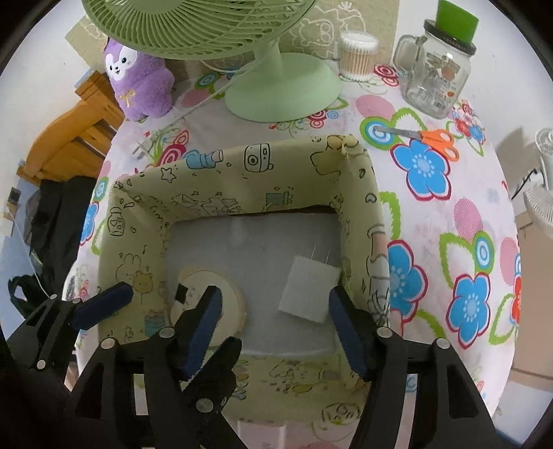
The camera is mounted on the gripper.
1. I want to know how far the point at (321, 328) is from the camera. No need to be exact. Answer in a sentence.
From where the picture was taken, the point at (321, 328) is about 17 cm away.
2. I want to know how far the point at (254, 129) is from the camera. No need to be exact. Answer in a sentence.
From where the picture was taken, the point at (254, 129) is about 25 cm away.
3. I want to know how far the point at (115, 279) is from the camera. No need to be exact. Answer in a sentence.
From where the picture was taken, the point at (115, 279) is about 14 cm away.
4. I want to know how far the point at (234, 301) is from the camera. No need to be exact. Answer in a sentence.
From where the picture was taken, the point at (234, 301) is about 18 cm away.
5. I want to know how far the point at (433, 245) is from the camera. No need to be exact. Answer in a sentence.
From where the picture was taken, the point at (433, 245) is about 18 cm away.
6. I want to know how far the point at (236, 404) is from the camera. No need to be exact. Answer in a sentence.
From where the picture was taken, the point at (236, 404) is about 9 cm away.
